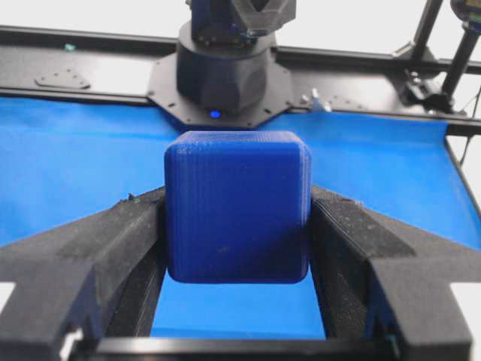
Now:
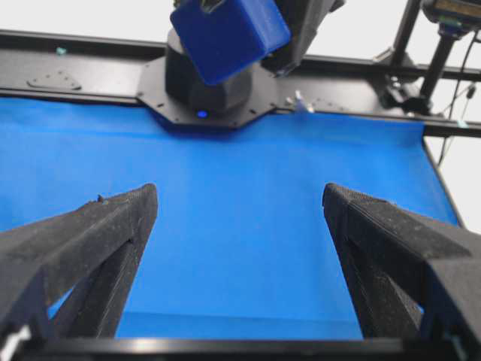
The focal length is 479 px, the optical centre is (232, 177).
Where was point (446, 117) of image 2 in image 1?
[470, 115]
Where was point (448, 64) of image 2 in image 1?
[472, 58]
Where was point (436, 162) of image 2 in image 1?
[458, 162]
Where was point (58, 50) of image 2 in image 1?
[67, 46]
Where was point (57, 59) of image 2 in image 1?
[65, 56]
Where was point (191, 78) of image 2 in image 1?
[203, 77]
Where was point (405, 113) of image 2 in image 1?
[426, 111]
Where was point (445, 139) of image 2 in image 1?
[468, 139]
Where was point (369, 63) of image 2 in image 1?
[387, 58]
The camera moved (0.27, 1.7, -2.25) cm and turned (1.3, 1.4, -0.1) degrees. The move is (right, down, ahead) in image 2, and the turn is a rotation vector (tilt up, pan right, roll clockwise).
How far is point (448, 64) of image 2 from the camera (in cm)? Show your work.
Match in image 1: (472, 58)
Lens distortion: small
With the camera's turn undone = (472, 58) rotated by (-1.3, -1.4, 0.1) degrees = (457, 71)
Disparity in x = 457 - 448 = 9 px, too small to triangulate
Depth by eye ≈ 85.3 cm
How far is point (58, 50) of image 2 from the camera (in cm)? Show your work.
Match in image 1: (67, 46)
Lens distortion: small
With the camera's turn undone = (67, 46) rotated by (-1.3, -1.4, 0.1) degrees = (55, 56)
Disparity in y = 56 - 50 = 6 px, too small to triangulate
Depth by eye ≈ 77.6 cm
